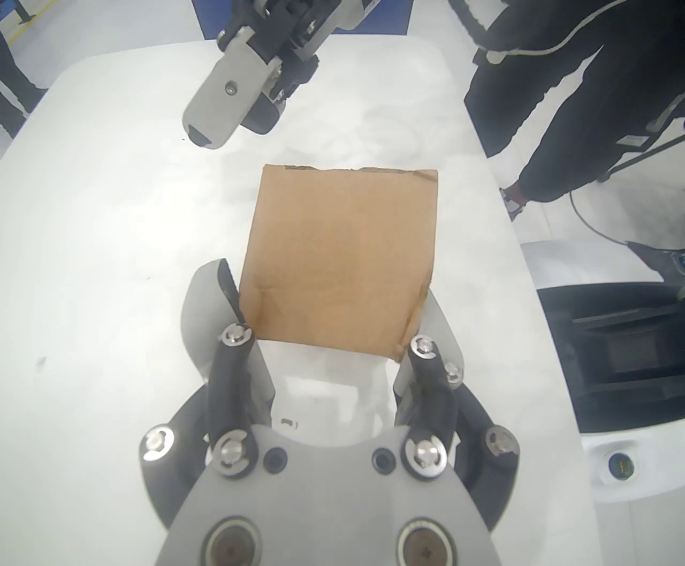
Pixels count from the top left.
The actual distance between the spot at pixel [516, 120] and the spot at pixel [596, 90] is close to 22.3 centimeters.
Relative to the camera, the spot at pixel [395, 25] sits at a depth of 45.4 centimeters.
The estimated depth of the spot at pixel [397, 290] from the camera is 10.3 centimeters.
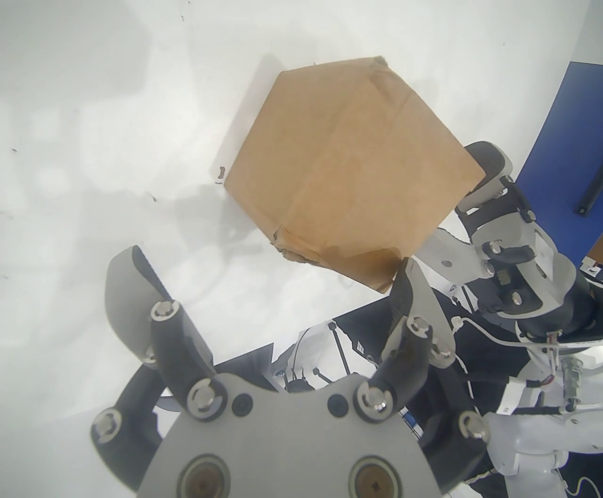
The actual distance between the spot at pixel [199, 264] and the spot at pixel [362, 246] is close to 12.5 centimeters.
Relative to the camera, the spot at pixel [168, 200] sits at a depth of 14.1 centimeters.
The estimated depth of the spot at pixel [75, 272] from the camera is 13.4 centimeters.
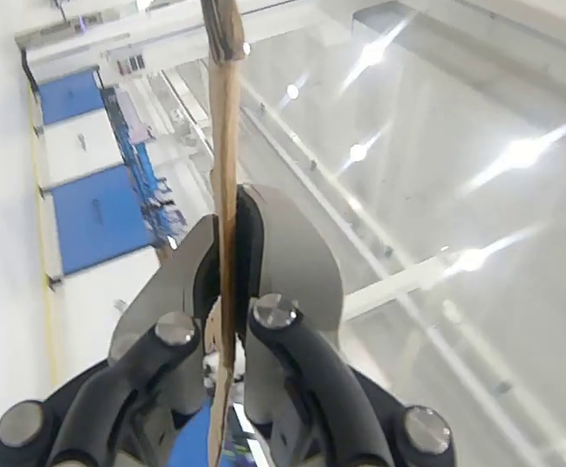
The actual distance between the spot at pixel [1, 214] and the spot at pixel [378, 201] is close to 438.7 centimeters.
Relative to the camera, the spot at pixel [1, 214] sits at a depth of 358.7 centimeters.
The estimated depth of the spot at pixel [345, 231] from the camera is 569.3 centimeters.
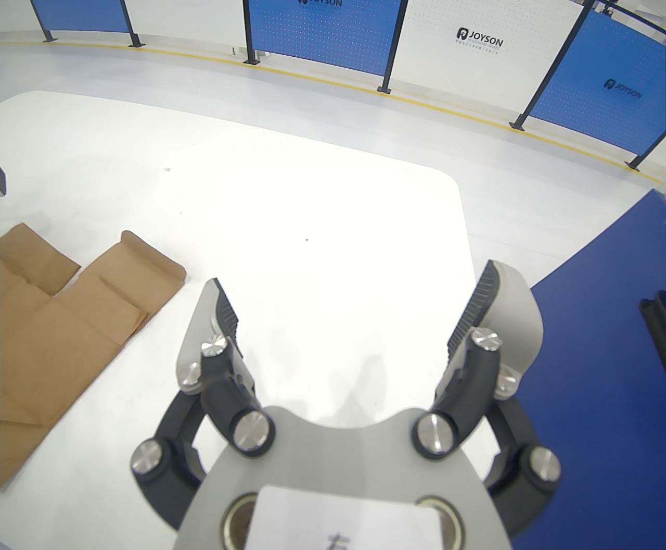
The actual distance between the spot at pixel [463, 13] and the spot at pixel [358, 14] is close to 93.0 centimeters.
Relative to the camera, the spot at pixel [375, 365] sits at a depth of 24.9 centimeters.
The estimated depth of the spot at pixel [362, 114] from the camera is 231.5 centimeters.
